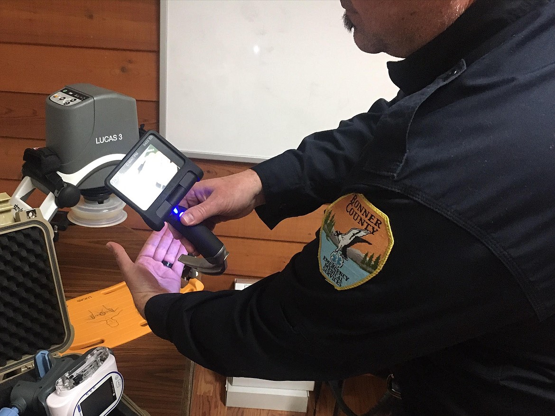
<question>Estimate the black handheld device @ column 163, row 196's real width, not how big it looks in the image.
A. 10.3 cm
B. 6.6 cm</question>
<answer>A. 10.3 cm</answer>
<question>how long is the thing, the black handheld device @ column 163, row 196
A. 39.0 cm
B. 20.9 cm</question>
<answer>B. 20.9 cm</answer>
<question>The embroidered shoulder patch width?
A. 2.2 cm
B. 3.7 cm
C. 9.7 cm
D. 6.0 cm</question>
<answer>C. 9.7 cm</answer>
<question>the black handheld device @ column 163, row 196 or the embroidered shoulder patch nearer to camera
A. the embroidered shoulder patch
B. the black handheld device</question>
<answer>A. the embroidered shoulder patch</answer>
